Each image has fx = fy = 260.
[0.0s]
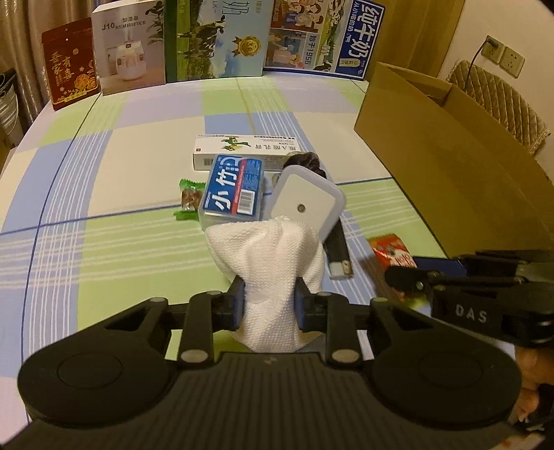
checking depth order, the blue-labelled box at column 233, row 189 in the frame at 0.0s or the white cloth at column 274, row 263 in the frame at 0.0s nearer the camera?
white cloth

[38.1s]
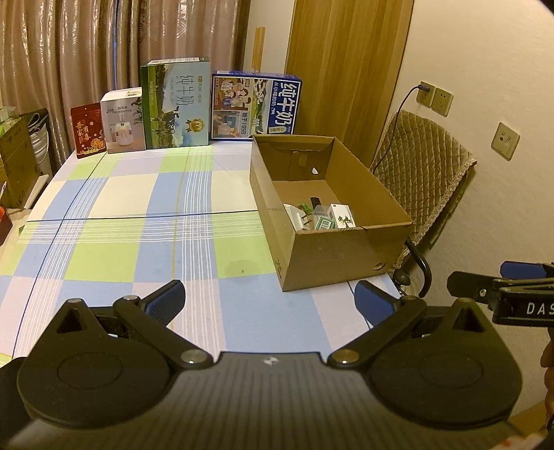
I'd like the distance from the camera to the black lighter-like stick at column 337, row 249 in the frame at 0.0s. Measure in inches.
9.6

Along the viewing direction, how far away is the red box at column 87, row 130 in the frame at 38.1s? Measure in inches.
24.4

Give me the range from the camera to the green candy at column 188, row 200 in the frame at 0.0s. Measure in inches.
9.8

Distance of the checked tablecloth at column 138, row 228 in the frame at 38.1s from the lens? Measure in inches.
18.9

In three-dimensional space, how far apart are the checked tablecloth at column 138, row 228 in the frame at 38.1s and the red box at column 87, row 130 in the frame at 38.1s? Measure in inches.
17.5

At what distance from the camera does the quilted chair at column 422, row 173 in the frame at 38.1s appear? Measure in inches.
31.2

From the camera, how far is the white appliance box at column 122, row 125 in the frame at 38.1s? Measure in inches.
25.6

